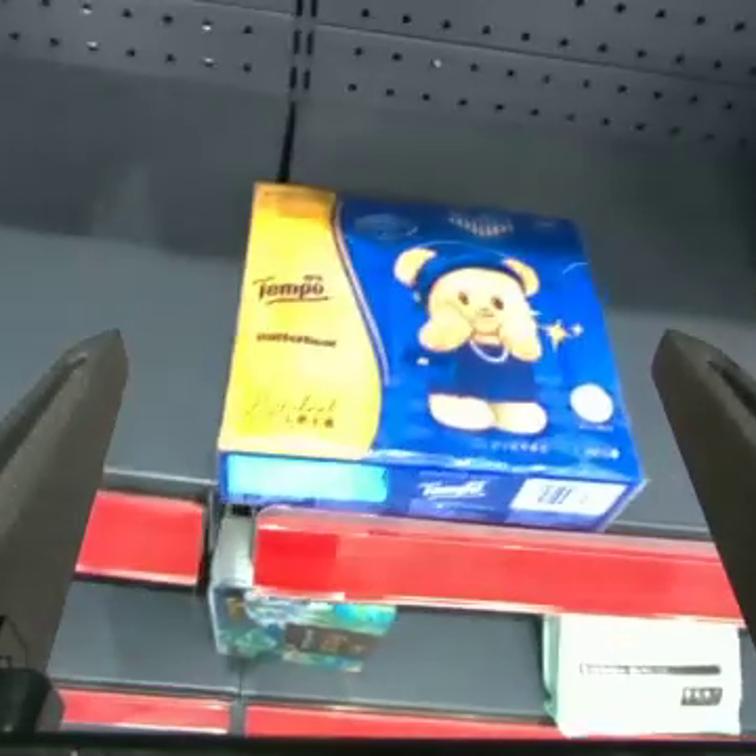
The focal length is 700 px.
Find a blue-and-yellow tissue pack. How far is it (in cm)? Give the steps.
Position in the image: (423, 402)
Opposite edges: (237, 343), (616, 371)
Apparent size = sqrt((616 - 237)^2 + (371 - 343)^2) = 380 px
True size ≈ 15.4 cm
Depth = focal length * true size / apparent size = 700 * 15.4 / 380 = 28.4 cm
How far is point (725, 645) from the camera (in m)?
0.65
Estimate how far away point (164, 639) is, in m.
0.64
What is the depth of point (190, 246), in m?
0.36
